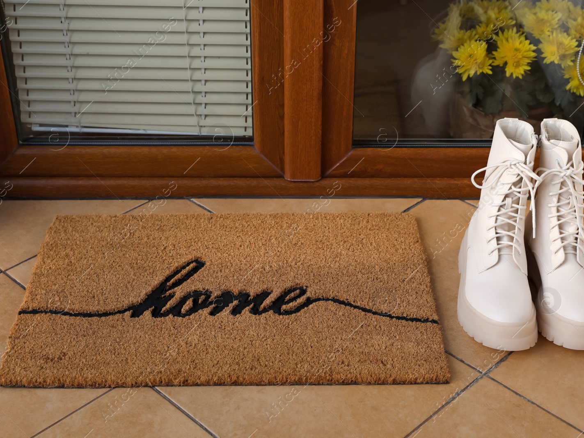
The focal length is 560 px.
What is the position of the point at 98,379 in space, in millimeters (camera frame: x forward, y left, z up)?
(1004, 344, -286)

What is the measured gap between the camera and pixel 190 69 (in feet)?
4.79

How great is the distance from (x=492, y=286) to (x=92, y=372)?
2.47 ft

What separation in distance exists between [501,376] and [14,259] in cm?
109

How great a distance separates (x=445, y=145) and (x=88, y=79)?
961mm

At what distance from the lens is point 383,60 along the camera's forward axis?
4.76 feet

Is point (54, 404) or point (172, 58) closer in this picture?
point (54, 404)

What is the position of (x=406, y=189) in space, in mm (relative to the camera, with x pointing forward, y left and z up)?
(1539, -315, 81)

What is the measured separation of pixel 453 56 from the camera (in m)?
1.47

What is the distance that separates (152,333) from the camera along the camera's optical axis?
3.61 ft

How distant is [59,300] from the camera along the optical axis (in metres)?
1.17

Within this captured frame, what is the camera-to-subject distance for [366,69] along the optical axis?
145cm

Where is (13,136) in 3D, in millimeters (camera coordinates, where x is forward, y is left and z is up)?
(1492, 733, 216)

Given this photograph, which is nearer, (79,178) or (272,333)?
(272,333)

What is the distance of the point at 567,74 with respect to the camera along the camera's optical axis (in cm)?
147

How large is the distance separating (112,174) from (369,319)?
83cm

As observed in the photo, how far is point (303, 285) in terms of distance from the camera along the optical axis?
47.8 inches

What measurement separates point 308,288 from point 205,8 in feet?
2.42

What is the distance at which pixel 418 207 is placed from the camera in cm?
151

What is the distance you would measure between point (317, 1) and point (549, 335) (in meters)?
0.88

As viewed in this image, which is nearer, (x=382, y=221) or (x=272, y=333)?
(x=272, y=333)
